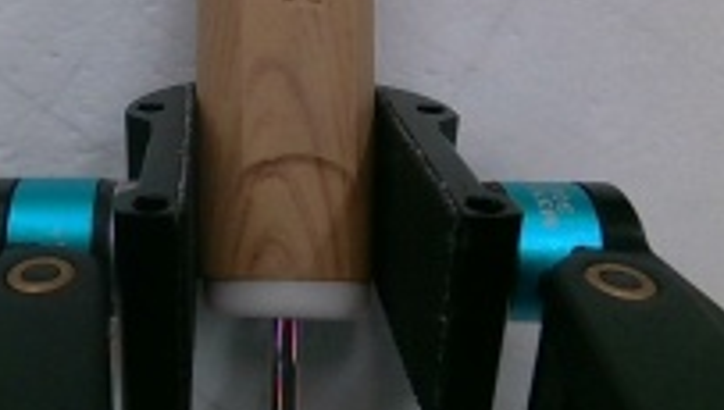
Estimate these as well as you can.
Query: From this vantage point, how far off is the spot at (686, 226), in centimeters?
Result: The depth is 11.9 cm.
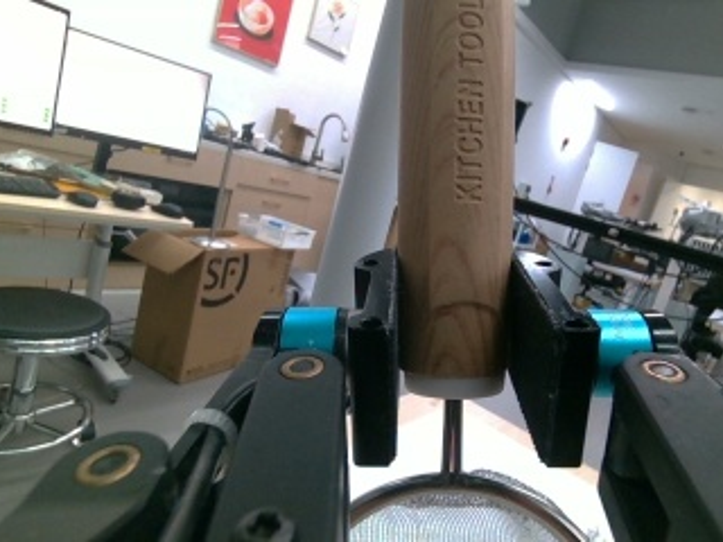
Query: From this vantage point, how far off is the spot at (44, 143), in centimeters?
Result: The depth is 209.5 cm.
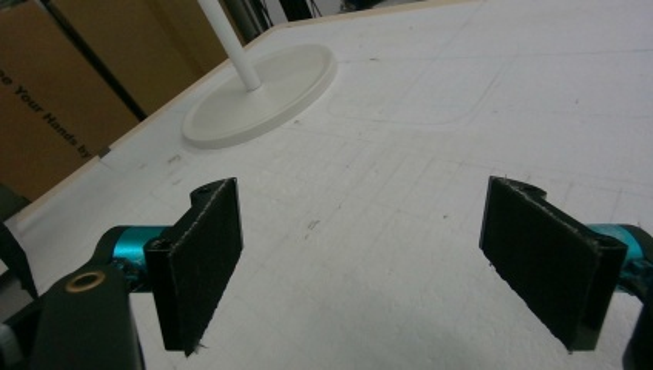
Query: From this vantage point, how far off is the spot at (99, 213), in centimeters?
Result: The depth is 35.6 cm.
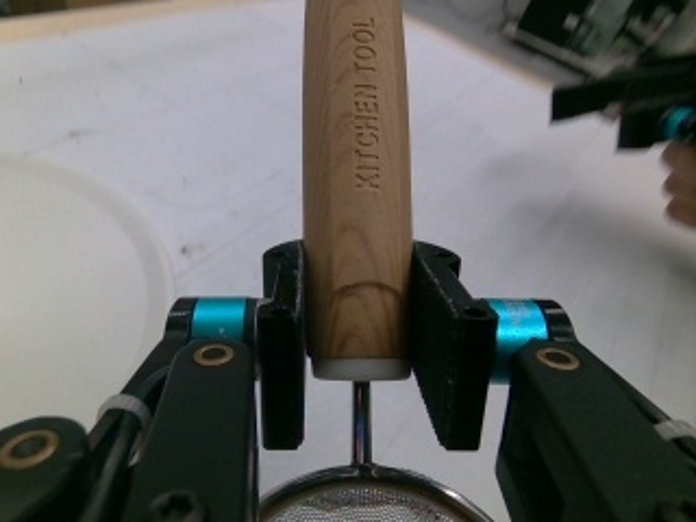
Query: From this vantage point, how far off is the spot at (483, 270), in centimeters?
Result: The depth is 30.2 cm.
